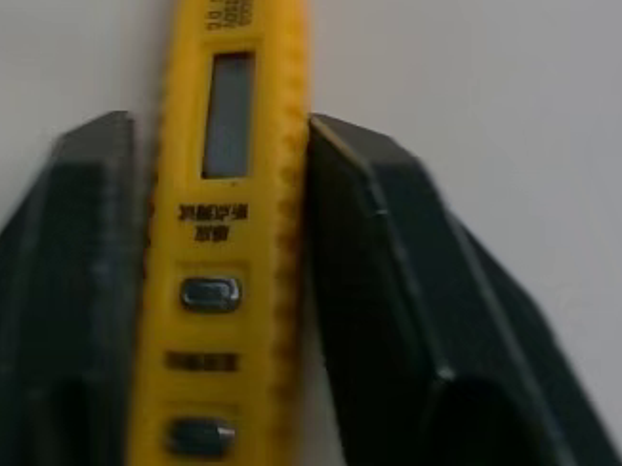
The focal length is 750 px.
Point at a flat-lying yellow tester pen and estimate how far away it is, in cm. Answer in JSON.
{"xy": [233, 148], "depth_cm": 8.9}
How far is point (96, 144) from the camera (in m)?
0.08
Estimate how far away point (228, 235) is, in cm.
8.5
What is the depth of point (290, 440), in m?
0.08
